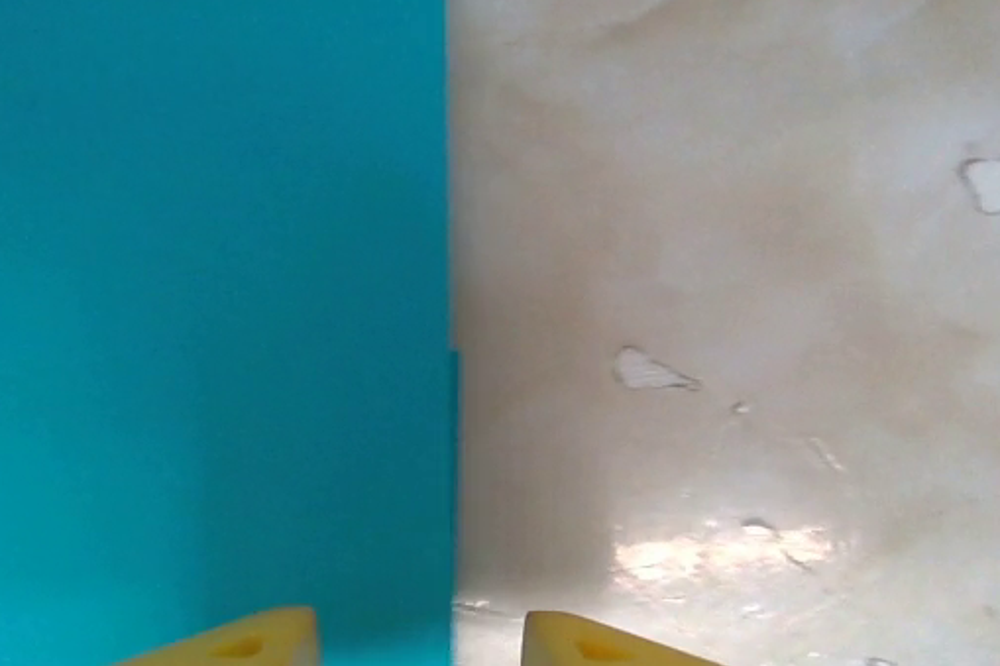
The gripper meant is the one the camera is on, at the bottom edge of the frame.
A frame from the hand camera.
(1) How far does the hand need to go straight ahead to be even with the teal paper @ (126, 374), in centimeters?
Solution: 2.8 centimeters
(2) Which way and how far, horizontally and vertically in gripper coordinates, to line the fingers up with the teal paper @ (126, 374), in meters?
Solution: 0.041 meters to the left, then 0.023 meters up
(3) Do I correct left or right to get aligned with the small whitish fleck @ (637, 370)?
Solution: right
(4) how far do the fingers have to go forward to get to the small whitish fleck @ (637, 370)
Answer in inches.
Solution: 1.1 inches
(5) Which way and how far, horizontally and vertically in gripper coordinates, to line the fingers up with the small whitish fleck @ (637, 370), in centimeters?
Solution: 3.0 centimeters to the right, then 2.4 centimeters up
